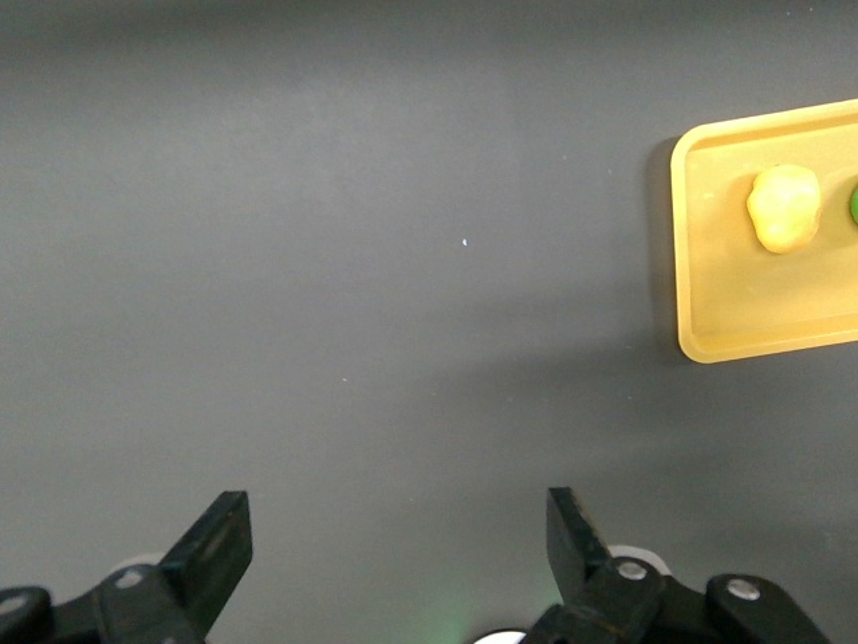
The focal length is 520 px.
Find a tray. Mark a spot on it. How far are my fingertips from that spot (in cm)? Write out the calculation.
Where the fingertips would meet: at (400, 524), depth ≈ 16.4 cm
Tray: at (751, 337), depth ≈ 61.3 cm
Forward = object depth − fingertip depth = 61.3 − 16.4 = 44.9 cm
Right of the fingertips ≈ 38.8 cm
Down from the fingertips ≈ -5.1 cm
Total distance = √(forward² + right² + down²) = √(44.9² + 38.8² + (-5.1)²) = 59.6 cm
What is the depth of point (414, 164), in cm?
57.2
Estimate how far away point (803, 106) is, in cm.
55.9
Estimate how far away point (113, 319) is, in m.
0.612
